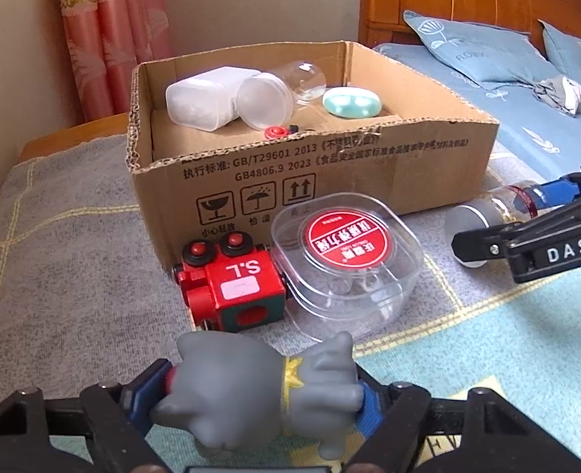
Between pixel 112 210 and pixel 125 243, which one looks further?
pixel 112 210

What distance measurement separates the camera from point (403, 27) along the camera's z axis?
1.149m

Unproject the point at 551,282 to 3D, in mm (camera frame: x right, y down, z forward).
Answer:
(199, 28, 227)

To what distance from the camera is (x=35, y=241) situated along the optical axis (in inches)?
9.13

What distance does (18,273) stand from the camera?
208 millimetres

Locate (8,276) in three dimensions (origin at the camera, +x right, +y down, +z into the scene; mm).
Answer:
(-201, 23, 206)

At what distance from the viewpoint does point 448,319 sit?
20.1 centimetres

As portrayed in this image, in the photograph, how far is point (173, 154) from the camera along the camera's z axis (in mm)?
294

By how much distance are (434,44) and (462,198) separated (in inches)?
42.12

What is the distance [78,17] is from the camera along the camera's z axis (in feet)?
1.571

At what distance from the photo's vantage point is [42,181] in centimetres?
29.2

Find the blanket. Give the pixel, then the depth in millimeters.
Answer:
[38, 254], 222 millimeters

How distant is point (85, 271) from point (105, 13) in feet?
1.791

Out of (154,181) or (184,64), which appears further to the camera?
(184,64)

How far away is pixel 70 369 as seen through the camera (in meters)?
0.163

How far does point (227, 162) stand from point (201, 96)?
0.536ft

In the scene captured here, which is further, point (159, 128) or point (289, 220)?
point (159, 128)

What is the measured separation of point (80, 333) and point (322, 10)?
1.404 meters
